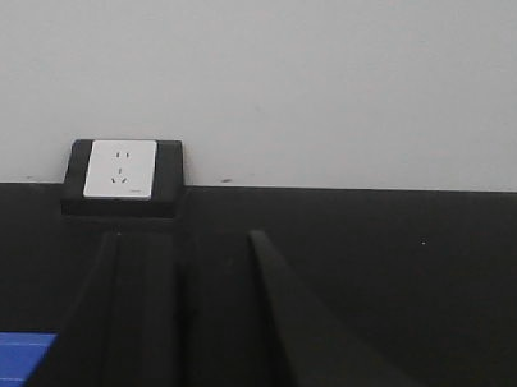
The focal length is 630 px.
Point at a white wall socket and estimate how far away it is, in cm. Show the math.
Position in the image: (122, 164)
Edges: (87, 169), (154, 169)
Apparent size = 154 - 87 = 67 px
Real size ≈ 8.6 cm
Depth = focal length * real size / apparent size = 630 * 8.6 / 67 = 80.9 cm
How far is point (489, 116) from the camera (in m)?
0.793
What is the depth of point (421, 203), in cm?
79.4
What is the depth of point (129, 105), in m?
0.839
